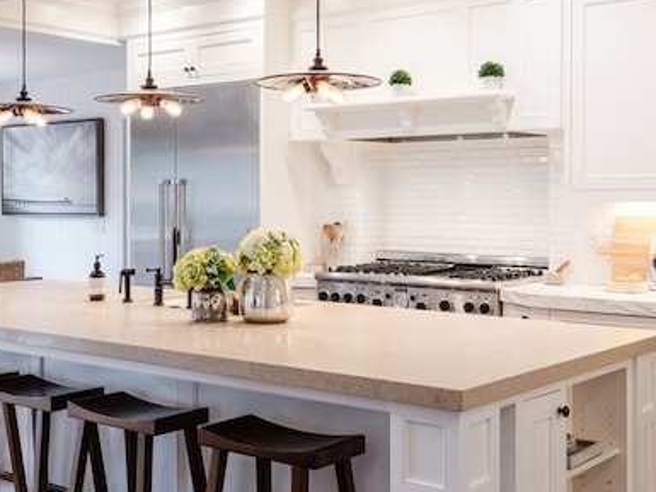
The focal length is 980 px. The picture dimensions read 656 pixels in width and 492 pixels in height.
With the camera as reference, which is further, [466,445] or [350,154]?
[350,154]

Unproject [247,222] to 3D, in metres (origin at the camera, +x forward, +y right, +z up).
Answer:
(5.73, -0.47, 0.14)

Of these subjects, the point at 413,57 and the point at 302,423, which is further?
the point at 413,57

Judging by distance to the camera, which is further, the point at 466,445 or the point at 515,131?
the point at 515,131

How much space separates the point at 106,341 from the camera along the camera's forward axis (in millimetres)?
3067

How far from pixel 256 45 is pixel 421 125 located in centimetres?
114

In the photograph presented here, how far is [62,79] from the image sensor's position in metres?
8.84

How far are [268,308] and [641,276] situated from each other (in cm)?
228

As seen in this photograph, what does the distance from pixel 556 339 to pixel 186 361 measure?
3.76 ft

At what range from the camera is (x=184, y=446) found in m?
3.38

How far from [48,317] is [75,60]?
181 inches

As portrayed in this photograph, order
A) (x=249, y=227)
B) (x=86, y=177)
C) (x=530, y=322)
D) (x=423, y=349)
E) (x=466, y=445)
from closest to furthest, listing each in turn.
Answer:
(x=466, y=445) → (x=423, y=349) → (x=530, y=322) → (x=249, y=227) → (x=86, y=177)

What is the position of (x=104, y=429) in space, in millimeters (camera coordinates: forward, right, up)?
(3683, -840, -691)

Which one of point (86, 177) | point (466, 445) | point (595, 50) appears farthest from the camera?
point (86, 177)

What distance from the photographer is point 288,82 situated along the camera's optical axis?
3627 mm

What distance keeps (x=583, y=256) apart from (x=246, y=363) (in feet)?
9.53

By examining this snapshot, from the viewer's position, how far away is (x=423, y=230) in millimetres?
5930

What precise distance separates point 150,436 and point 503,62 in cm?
293

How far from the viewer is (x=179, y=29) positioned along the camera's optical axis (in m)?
6.11

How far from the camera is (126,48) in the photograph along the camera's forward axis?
652 cm

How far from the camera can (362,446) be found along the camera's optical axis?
272 centimetres

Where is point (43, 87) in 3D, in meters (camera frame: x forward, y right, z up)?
(9.06, -2.66, 1.48)

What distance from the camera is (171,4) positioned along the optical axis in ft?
20.0
